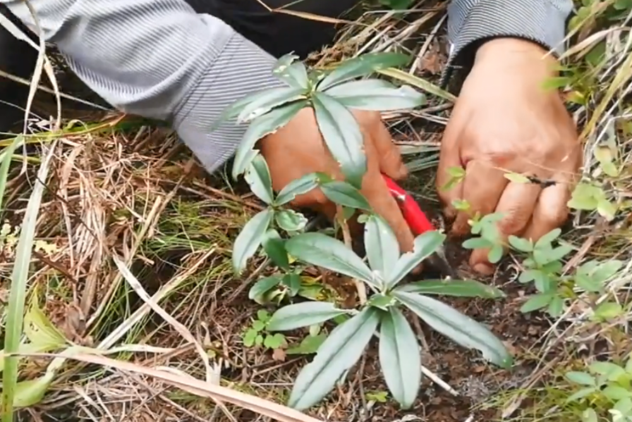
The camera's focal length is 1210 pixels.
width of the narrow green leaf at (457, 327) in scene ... 1.6 cm
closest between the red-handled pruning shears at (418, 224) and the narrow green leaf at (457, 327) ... The narrow green leaf
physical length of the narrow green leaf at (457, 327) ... 8.4 cm
